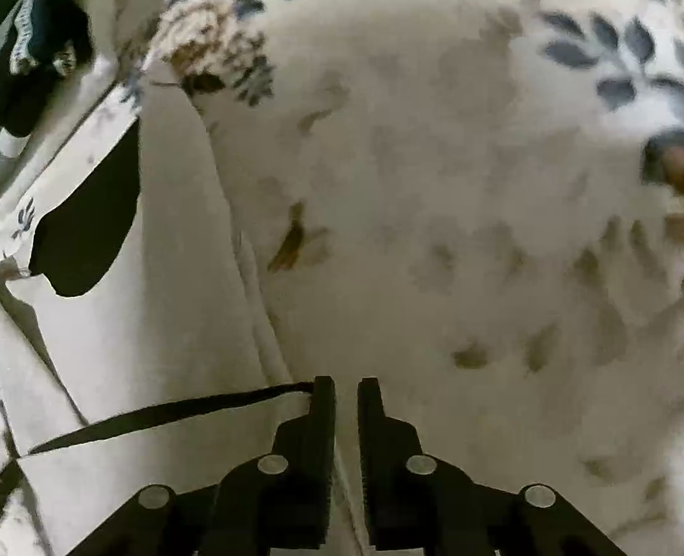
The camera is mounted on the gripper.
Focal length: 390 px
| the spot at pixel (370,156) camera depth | 17.7 cm |
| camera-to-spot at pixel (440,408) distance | 15.0 cm |
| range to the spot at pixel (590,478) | 11.8 cm |
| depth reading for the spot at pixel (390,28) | 17.9 cm |
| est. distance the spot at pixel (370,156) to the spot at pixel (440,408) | 11.8 cm |
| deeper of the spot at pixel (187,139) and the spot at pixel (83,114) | the spot at pixel (83,114) |
